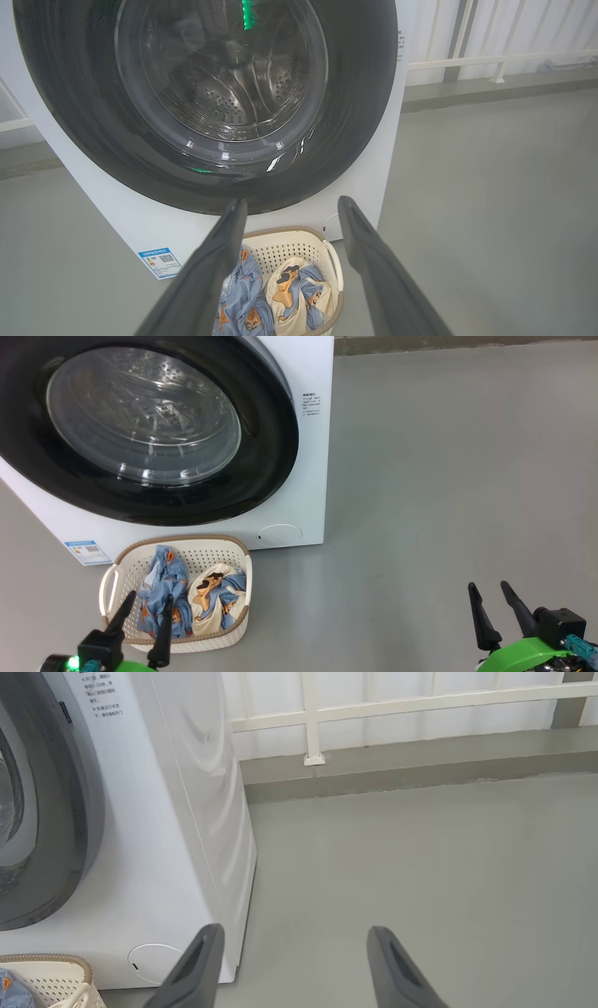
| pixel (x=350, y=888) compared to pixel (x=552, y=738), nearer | pixel (x=350, y=888) |
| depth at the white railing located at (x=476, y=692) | 114.4 cm |
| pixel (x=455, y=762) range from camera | 114.9 cm |
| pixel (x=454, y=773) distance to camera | 115.8 cm |
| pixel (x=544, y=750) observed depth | 113.9 cm |
